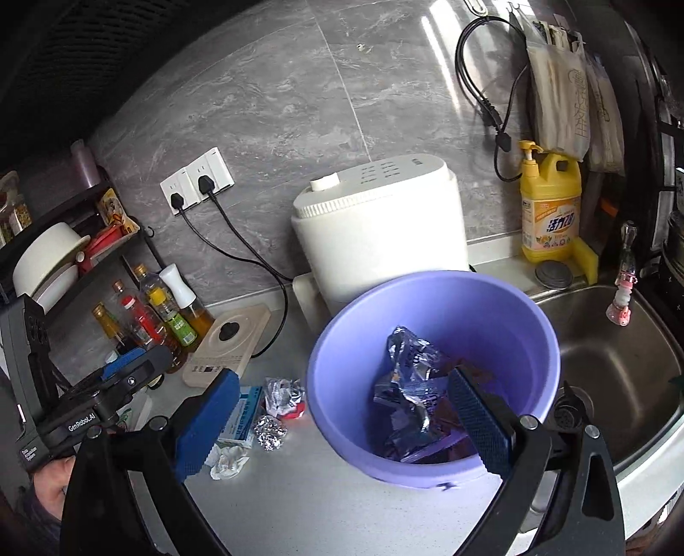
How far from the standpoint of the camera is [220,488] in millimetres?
274

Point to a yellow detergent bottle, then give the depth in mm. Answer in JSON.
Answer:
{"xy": [552, 210], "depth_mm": 343}

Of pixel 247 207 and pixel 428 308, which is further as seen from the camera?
pixel 247 207

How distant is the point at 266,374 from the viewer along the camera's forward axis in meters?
0.450

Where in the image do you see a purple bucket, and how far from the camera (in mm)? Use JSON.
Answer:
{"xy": [432, 317], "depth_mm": 268}

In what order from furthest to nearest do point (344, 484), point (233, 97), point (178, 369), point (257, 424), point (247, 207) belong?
1. point (178, 369)
2. point (247, 207)
3. point (233, 97)
4. point (257, 424)
5. point (344, 484)

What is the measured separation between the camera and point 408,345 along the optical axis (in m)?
0.266

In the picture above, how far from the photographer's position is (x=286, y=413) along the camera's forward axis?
341 millimetres

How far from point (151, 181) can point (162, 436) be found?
62.1 cm

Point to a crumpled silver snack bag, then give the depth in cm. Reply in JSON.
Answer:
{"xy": [411, 385], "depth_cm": 22.7}

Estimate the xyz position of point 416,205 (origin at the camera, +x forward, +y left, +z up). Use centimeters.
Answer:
(23.6, -7.2, 8.5)

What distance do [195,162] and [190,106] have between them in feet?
0.406

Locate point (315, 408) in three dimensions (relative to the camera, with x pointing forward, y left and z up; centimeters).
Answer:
(17.0, 1.8, -7.9)

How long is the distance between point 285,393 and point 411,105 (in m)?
0.496

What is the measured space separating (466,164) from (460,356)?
1.127 feet

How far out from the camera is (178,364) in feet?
1.778

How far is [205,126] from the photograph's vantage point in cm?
38.3

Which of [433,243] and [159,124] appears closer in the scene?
[433,243]

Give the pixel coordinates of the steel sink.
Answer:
(611, 355)

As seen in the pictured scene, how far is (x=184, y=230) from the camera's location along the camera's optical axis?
52.0cm

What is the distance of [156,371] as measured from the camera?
142 millimetres
